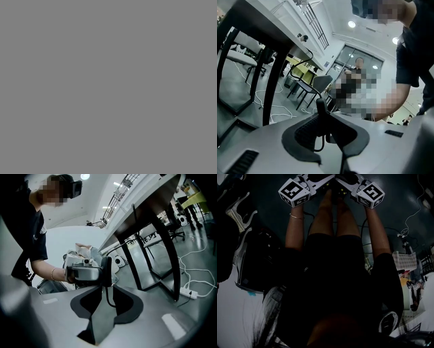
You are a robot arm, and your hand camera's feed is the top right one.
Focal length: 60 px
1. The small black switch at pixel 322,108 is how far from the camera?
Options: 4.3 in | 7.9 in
4.3 in
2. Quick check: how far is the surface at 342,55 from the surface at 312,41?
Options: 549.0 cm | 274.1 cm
274.1 cm
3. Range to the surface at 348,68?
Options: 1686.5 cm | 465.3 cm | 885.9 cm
465.3 cm
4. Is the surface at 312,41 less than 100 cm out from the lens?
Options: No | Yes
No
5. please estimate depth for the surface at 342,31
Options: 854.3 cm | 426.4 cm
426.4 cm
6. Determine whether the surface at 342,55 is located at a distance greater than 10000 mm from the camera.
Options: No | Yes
No
